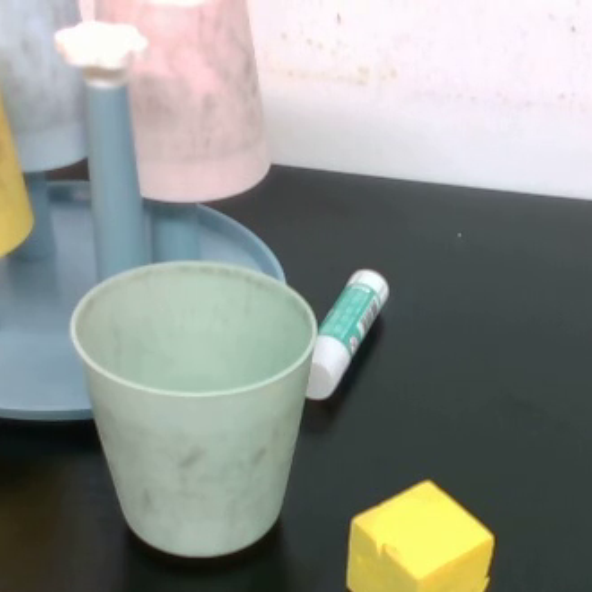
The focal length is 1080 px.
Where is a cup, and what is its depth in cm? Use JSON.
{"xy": [196, 348], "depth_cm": 41.5}
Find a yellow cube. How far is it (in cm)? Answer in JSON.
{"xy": [418, 548], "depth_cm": 37.6}
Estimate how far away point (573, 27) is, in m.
0.647
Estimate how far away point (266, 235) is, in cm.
60.3
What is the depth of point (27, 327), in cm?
50.1
